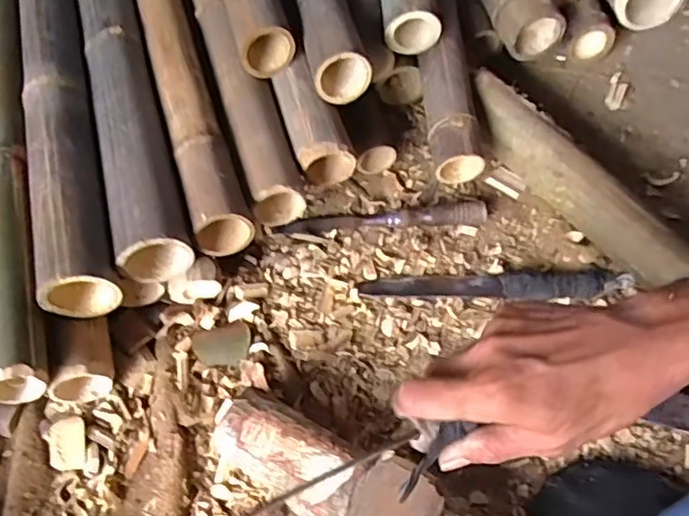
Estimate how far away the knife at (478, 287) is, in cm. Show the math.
Opposite edges: (357, 285), (634, 285)
Actual size across the line of sight ≈ 29.5 cm
Apparent size = 634 - 357 = 277 px
Focal length ≈ 590 px
Depth = focal length * actual size / apparent size = 590 * 29.5 / 277 = 62.8 cm
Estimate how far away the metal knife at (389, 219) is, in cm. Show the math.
Opposite edges: (275, 228), (489, 214)
Actual size across the line of sight ≈ 24.8 cm
Apparent size = sqrt((489 - 275)^2 + (228 - 214)^2) = 214 px
Depth = focal length * actual size / apparent size = 590 * 24.8 / 214 = 68.4 cm
